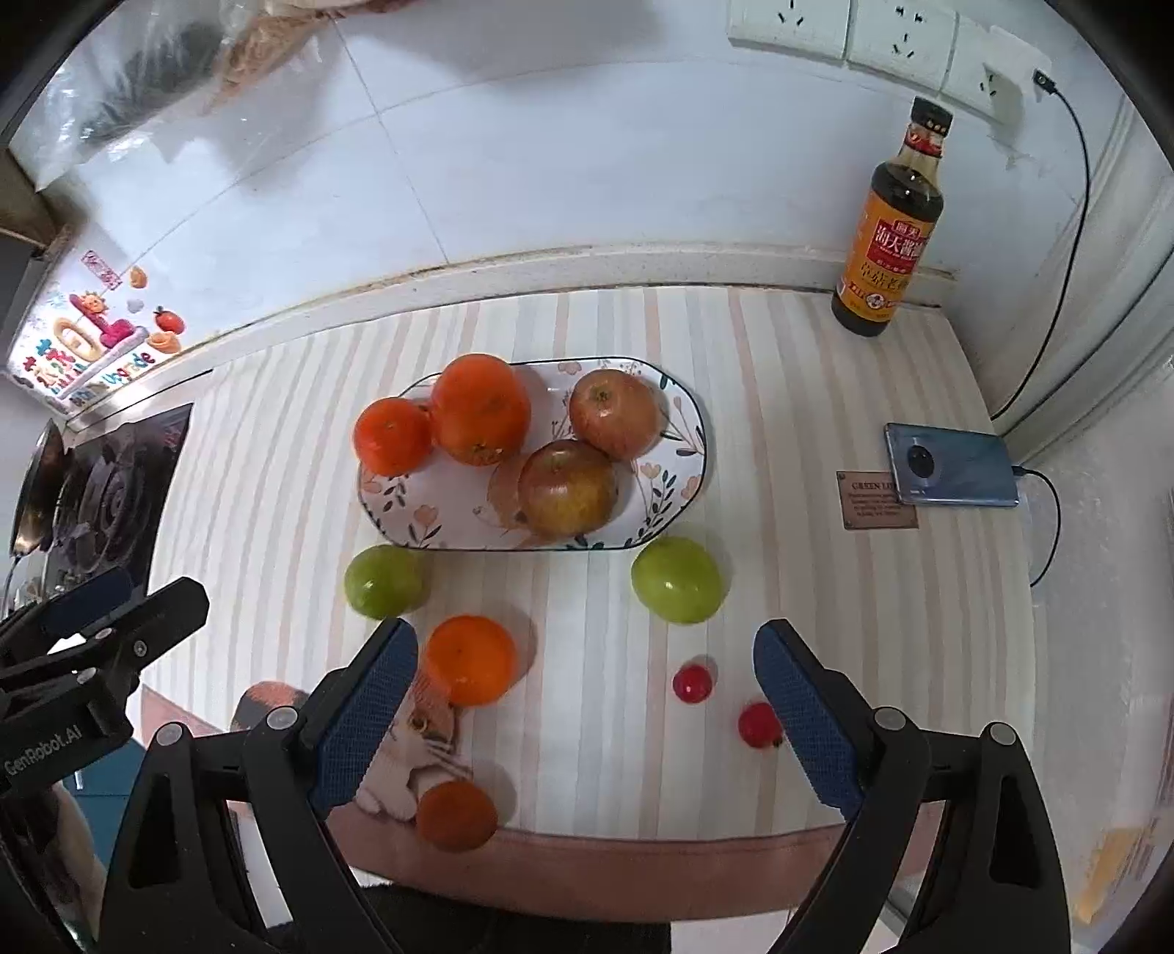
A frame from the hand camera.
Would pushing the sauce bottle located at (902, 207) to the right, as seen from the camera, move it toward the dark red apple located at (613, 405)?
no
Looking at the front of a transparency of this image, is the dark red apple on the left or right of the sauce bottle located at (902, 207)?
left
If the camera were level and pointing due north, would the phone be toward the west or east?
east
